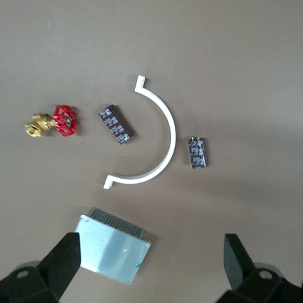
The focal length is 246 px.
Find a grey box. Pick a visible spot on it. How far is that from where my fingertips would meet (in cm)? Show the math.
Where the fingertips would meet: pixel (152, 246), depth ≈ 16.4 cm
Grey box: pixel (114, 254), depth ≈ 43.5 cm
Forward = object depth − fingertip depth = 43.5 − 16.4 = 27.1 cm
Right of the fingertips ≈ -8.4 cm
Down from the fingertips ≈ 11.7 cm
Total distance = √(forward² + right² + down²) = √(27.1² + (-8.4)² + 11.7²) = 30.7 cm
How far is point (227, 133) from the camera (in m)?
0.414
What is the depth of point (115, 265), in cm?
44.0
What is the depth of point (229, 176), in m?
0.432
